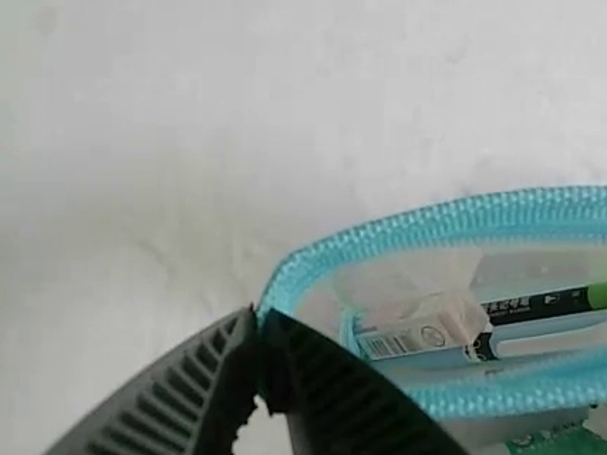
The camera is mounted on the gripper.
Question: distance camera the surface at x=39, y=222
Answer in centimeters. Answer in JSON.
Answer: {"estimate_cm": 29.7}

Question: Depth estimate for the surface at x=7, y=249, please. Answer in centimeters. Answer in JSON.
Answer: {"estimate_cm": 29.7}

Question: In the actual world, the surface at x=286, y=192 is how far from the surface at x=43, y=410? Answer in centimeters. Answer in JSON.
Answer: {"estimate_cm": 14.5}

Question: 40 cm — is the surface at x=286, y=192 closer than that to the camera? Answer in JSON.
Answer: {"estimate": true}

